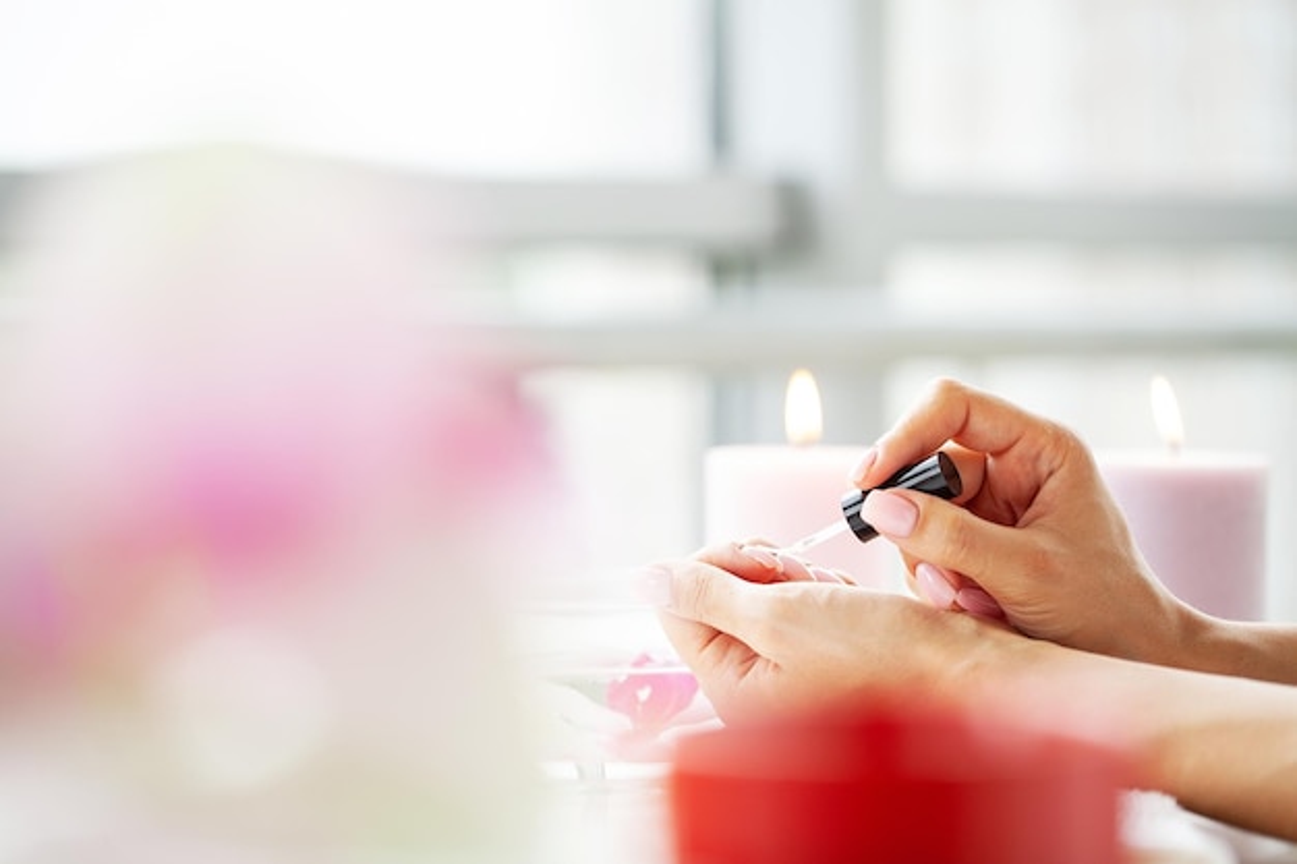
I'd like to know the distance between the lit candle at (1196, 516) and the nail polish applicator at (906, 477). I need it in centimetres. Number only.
19.2

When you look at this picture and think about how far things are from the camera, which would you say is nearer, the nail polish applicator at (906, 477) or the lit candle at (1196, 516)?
nail polish applicator

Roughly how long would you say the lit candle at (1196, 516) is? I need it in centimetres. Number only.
9.8

